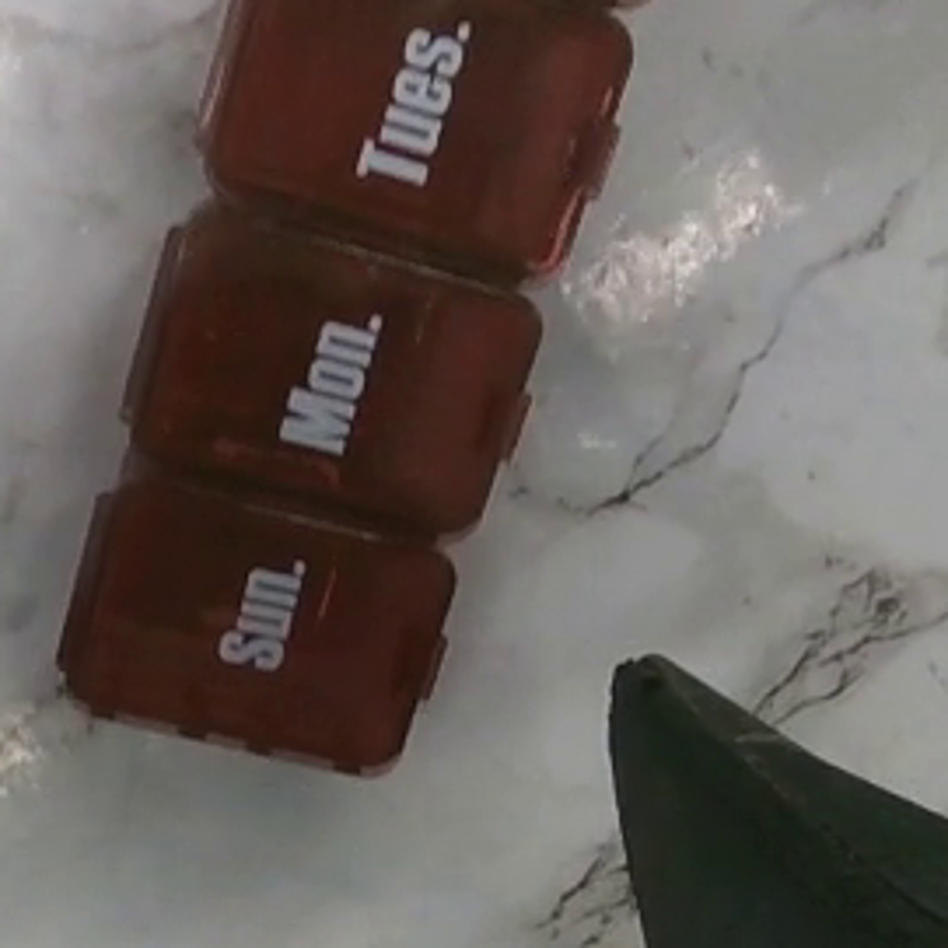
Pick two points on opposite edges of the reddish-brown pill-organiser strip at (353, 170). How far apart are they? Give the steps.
Real size ≈ 3.8 cm
Endpoints: (204, 130), (572, 229)
Size in the image = √((572 - 204)² + (229 - 130)²) = 381 px
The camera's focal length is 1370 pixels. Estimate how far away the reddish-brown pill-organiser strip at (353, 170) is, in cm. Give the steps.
Depth = focal length × real size / size in the image = 1370 × 3.8 / 381 = 13.7 cm
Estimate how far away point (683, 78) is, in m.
0.158
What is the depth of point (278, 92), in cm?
13.2
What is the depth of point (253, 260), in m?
0.136
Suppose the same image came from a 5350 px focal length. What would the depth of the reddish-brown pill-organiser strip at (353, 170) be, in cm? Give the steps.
Depth = focal length × real size / size in the image = 5350 × 3.8 / 381 = 53.4 cm
